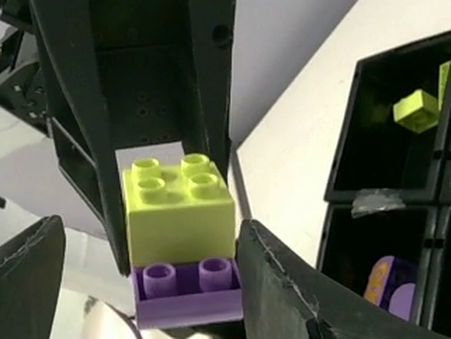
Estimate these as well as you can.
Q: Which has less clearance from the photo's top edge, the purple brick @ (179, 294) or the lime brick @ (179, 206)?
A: the lime brick
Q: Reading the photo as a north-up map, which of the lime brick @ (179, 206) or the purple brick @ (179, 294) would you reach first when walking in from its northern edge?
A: the lime brick
